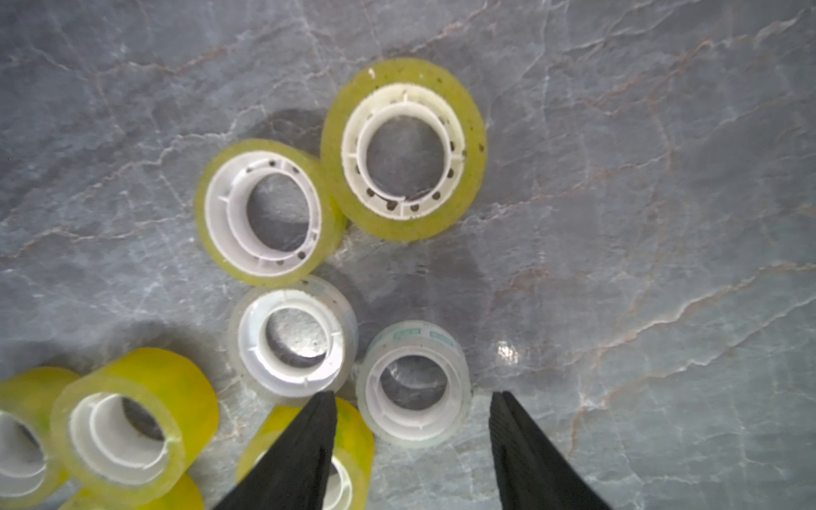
Q1. what's the forward distance to the yellow-green tape roll at pixel (400, 87) from the fingertips along the tool axis
A1. Looks like 1.1 inches.

Q2. aligned with the yellow-green tape roll at pixel (400, 87) within 1.7 inches? Write 1 for yes and 0 for no.
A2. 0

